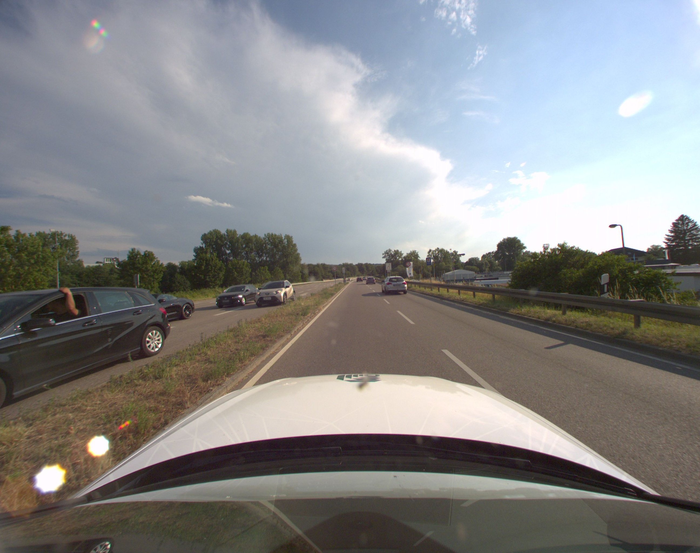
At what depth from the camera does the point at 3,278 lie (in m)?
25.7

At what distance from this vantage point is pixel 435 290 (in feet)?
74.6

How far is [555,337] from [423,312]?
486 cm

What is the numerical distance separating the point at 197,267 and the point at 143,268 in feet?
51.9

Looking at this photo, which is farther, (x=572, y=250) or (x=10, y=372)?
(x=572, y=250)

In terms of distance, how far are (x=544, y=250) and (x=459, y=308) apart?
17.3 ft

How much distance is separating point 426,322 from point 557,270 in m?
7.31

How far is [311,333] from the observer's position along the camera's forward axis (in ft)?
23.4

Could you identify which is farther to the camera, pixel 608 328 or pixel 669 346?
pixel 608 328

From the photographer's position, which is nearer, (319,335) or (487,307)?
(319,335)

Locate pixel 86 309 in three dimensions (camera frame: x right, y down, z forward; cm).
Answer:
(-474, 59, 462)

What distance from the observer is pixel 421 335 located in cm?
658

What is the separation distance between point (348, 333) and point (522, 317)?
5.70 metres

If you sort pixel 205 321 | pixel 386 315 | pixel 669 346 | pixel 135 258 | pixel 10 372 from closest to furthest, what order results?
pixel 10 372 < pixel 669 346 < pixel 386 315 < pixel 205 321 < pixel 135 258

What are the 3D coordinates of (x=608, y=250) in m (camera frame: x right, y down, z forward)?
(11.43, -1.09, 11.79)

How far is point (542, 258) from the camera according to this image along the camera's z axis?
12321mm

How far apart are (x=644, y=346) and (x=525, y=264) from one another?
32.0ft

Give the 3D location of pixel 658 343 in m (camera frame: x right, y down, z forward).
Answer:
(5.55, 1.24, 4.78)

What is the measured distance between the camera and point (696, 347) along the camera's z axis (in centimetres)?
440

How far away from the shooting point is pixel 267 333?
639 centimetres

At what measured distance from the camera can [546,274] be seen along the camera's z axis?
11.7 m

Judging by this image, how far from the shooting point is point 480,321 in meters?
8.31

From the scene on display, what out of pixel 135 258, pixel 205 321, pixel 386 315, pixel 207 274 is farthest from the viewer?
pixel 207 274
